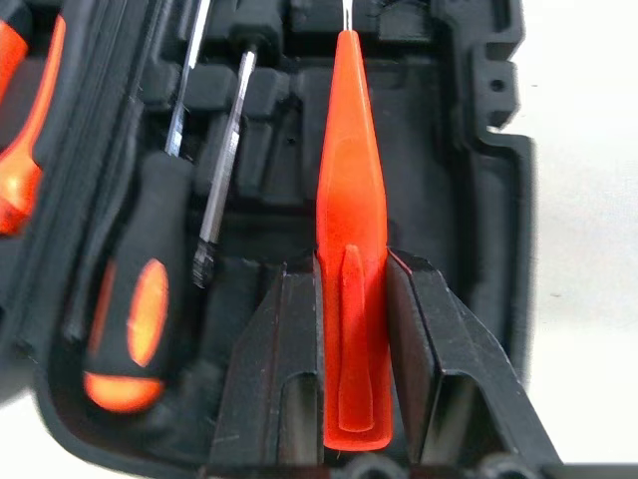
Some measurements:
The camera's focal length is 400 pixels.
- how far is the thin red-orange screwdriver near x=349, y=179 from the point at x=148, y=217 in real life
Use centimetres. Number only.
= 7.1
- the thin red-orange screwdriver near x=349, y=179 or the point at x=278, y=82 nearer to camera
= thin red-orange screwdriver near x=349, y=179
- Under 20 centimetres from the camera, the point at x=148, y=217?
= Yep.
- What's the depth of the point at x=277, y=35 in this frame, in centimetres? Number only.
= 14.3
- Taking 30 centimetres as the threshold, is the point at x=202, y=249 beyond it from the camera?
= Nope.
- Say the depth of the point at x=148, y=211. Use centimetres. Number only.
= 12.7
